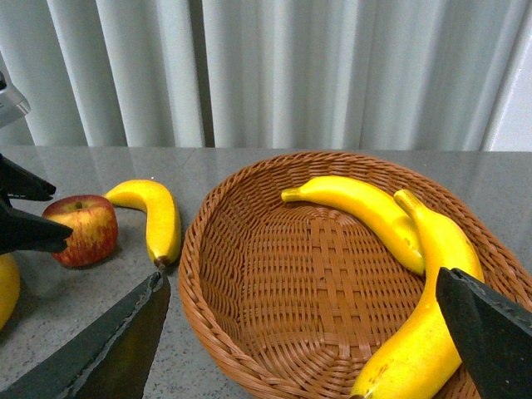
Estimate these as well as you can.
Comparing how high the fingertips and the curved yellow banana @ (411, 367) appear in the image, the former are higher.
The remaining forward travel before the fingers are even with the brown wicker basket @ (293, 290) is 143 millimetres.
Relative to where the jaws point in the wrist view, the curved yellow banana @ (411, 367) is 105 millimetres down.
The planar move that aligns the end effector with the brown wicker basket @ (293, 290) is 15 millimetres right and 147 millimetres down.
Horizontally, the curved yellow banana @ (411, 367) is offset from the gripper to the right.
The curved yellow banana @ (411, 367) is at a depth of 187 millimetres.
